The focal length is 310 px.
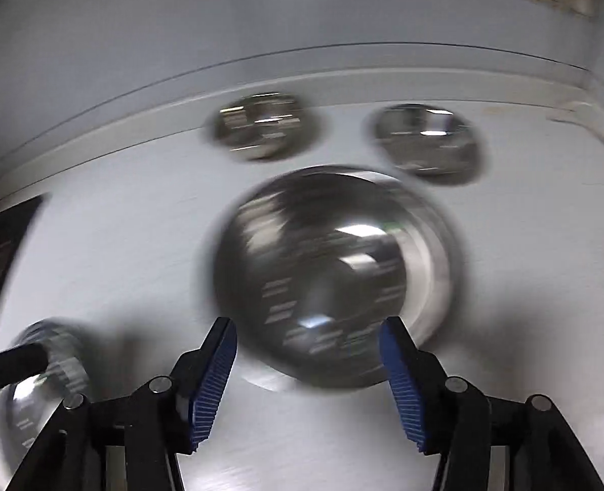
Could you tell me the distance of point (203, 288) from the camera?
27.4cm

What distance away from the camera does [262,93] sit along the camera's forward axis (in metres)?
0.410

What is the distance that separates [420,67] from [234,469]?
542 mm

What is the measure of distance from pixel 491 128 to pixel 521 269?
23.9 cm

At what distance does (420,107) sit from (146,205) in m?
0.372

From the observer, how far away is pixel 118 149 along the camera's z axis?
461 millimetres

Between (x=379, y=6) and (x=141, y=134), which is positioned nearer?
(x=379, y=6)

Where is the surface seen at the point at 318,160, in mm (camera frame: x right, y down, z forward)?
(20, -100, 358)

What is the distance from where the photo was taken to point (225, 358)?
0.107 meters

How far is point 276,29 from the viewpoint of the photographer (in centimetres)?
36.2

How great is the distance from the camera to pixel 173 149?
423 mm

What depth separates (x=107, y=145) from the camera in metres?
0.453

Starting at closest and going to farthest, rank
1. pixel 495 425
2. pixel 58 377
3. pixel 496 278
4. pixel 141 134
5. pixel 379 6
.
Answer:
pixel 495 425
pixel 58 377
pixel 496 278
pixel 379 6
pixel 141 134

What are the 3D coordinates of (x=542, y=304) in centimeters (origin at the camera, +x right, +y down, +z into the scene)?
(21.7, 5.3, 21.7)

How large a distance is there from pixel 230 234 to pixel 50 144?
0.525 m

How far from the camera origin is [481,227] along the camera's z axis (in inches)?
10.78

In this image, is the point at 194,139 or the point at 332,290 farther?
the point at 194,139

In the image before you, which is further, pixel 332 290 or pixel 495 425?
pixel 332 290

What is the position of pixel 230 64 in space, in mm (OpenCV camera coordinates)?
(-106, -269, 399)

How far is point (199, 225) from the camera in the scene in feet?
1.052

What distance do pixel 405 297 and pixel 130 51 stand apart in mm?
494

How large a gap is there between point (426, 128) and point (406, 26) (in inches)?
6.85

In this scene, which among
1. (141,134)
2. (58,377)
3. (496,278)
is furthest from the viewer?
(141,134)
